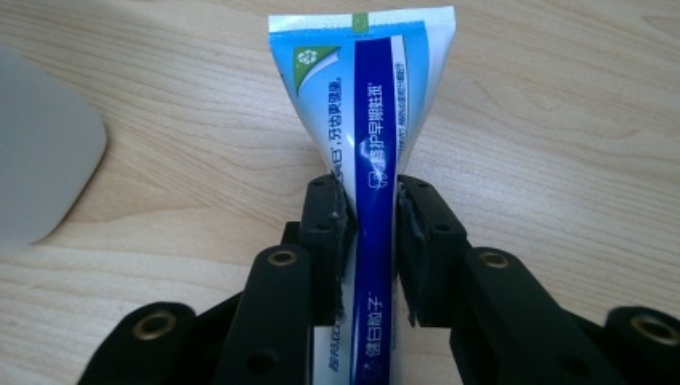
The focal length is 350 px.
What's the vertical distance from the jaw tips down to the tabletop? 3.9 centimeters
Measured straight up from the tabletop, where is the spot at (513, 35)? 0.0 centimeters
